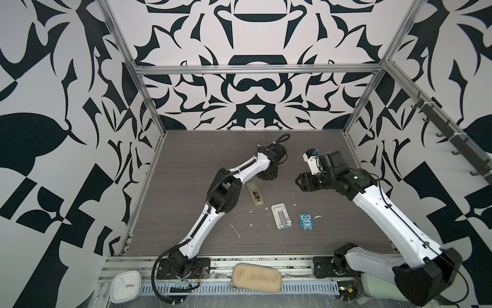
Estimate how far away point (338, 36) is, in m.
0.852
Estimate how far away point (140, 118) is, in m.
1.031
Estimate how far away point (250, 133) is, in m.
1.250
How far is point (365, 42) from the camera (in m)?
0.874
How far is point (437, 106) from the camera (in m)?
0.682
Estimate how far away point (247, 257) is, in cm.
77.9
